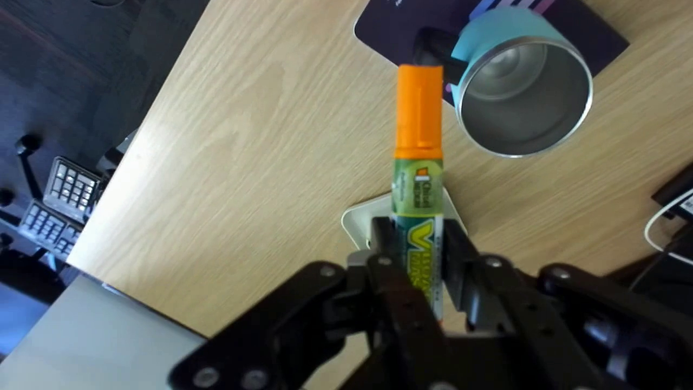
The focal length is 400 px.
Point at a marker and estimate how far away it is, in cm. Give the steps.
Location: (417, 177)
Opposite edges: (392, 192), (442, 192)
Apparent size = 442 - 392 = 50 px
True size ~ 1.9 cm
Distance = focal length * true size / apparent size = 400 * 1.9 / 50 = 15.2 cm
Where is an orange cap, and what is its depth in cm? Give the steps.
Location: (419, 79)
Opposite edges: (418, 159), (419, 66)
Apparent size = sqrt((419 - 418)**2 + (159 - 66)**2) = 93 px
True size ~ 3.5 cm
Distance = focal length * true size / apparent size = 400 * 3.5 / 93 = 15.1 cm
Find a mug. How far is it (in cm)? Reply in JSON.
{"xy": [516, 71], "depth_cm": 36.9}
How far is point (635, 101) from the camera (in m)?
0.396
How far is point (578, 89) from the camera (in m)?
0.290
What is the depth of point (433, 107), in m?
0.152
